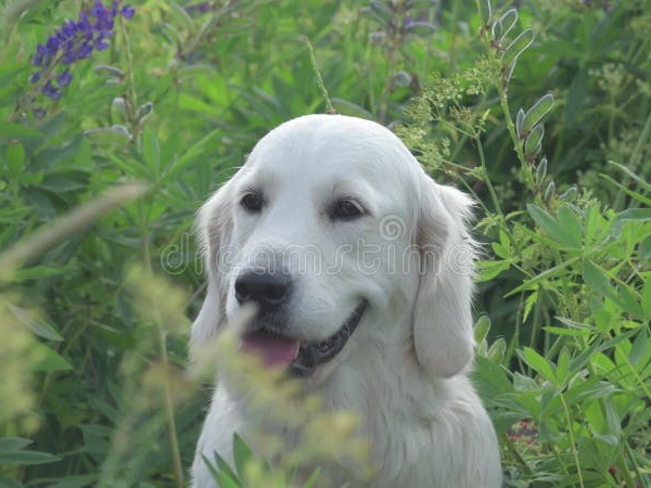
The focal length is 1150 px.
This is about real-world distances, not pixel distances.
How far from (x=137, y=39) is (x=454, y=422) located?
112 inches

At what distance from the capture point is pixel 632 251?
3.07 meters

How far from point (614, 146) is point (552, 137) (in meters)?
0.60

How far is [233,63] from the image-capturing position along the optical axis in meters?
5.84

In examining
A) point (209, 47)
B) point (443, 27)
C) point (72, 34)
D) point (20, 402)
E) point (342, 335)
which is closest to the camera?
point (20, 402)

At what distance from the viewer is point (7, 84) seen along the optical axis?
11.1ft

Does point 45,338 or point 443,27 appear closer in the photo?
point 45,338

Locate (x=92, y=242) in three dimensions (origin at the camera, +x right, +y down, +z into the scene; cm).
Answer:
(-85, -1, 421)

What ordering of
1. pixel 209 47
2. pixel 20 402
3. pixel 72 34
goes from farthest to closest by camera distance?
pixel 209 47 → pixel 72 34 → pixel 20 402

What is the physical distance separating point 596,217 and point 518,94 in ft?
7.90

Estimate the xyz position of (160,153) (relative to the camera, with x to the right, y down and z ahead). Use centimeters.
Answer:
(-56, -31, 388)

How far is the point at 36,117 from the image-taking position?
4.09 m

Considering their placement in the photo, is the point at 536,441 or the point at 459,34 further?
the point at 459,34

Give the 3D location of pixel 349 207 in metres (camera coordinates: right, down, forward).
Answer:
(0.06, -0.10, 3.07)

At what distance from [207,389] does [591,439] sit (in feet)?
4.78

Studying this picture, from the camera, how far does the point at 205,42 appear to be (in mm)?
4687

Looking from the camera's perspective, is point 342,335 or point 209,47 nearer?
point 342,335

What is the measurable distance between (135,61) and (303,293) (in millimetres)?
2556

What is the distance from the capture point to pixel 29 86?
3728 mm

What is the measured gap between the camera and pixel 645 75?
5.14 meters

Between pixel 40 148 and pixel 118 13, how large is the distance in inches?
21.1

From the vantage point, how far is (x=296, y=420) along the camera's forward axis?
1.62 meters

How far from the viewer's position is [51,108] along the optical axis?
402 cm
